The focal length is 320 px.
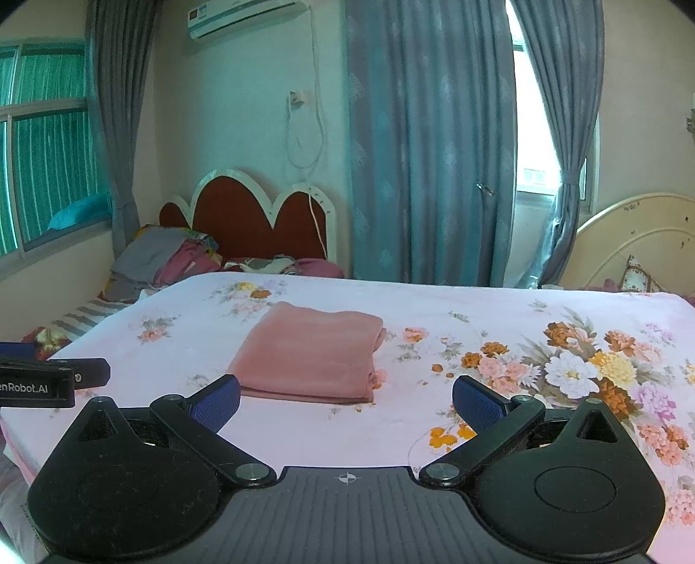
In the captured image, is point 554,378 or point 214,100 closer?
point 554,378

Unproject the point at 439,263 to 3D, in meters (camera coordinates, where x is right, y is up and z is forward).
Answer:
(0.494, 0.186, 1.642)

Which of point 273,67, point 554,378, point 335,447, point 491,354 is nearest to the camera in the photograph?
point 335,447

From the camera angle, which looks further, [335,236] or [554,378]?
[335,236]

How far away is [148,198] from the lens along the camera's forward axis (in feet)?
6.604

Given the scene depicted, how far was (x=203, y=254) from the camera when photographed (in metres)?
1.797

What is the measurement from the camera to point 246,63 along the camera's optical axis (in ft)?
5.169

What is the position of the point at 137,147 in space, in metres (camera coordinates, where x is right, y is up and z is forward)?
(-1.520, 1.110, 1.825)

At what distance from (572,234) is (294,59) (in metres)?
1.803

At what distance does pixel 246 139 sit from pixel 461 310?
169.3 centimetres

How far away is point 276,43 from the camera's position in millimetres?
1476

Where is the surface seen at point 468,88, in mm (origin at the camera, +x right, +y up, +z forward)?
(599, 1016, 1244)

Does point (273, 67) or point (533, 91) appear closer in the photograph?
point (533, 91)

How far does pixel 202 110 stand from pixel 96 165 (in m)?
0.918

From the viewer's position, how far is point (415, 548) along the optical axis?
1.49 inches

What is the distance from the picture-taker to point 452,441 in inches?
14.93

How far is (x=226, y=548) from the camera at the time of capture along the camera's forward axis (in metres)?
0.036

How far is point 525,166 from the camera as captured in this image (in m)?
1.358

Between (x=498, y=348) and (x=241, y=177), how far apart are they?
1758 millimetres

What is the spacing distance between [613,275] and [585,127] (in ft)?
2.687

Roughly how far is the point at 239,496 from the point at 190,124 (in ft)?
7.954

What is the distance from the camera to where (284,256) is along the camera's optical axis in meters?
1.869

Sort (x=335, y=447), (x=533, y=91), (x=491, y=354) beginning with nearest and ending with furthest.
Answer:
1. (x=335, y=447)
2. (x=491, y=354)
3. (x=533, y=91)
